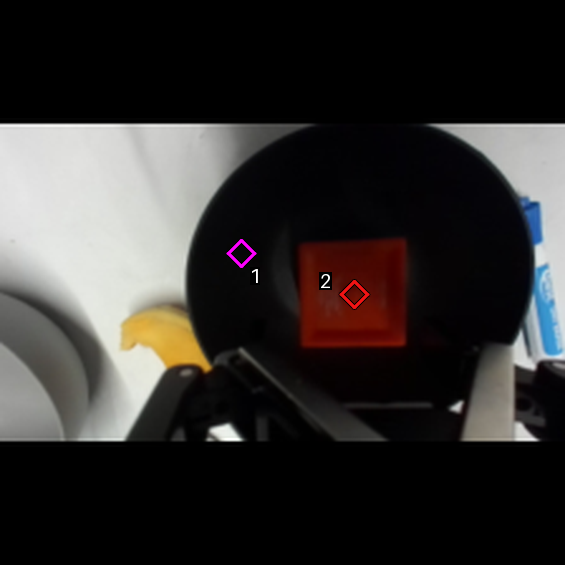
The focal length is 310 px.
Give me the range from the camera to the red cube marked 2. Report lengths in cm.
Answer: About 16.5 centimetres.
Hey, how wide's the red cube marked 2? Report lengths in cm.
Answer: About 5.5 centimetres.
